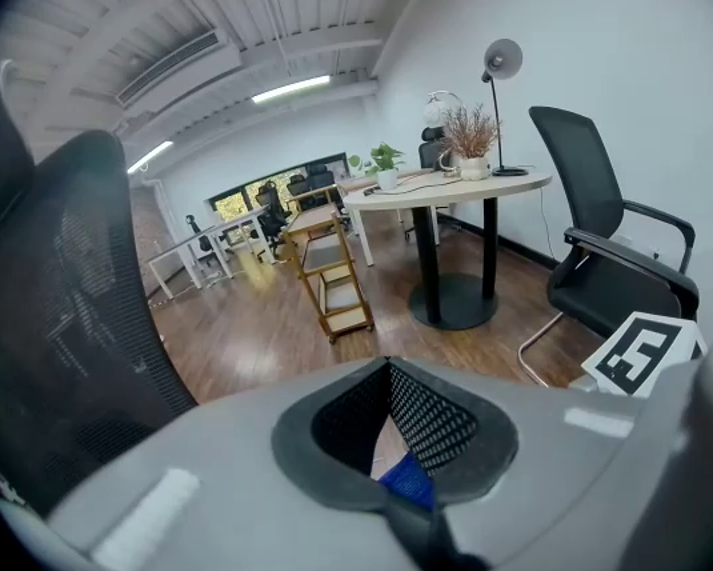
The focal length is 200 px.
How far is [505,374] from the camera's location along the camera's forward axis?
69.8 cm

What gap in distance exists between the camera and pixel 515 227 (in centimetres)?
128.4

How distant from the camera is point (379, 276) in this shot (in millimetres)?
1693

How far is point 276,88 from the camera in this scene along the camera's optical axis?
2085 millimetres

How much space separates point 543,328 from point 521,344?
5.59 inches

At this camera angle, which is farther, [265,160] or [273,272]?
[265,160]

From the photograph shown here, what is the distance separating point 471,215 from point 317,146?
3686 millimetres

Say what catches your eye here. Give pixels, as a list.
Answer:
- mesh backrest (51, 314)
- cloth (409, 487)

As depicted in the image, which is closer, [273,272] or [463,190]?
[463,190]

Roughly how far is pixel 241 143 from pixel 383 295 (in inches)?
184.06

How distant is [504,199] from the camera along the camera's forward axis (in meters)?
1.28

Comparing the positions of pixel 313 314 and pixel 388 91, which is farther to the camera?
pixel 388 91

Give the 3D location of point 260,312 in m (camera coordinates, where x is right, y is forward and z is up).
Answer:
(-0.848, 1.738, -0.251)

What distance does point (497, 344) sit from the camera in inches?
32.45

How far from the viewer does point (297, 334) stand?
1.37 meters

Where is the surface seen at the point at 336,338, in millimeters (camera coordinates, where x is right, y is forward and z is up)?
(-124, 1227, -321)

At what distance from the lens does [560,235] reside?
35.16 inches

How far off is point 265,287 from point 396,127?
315.4 centimetres
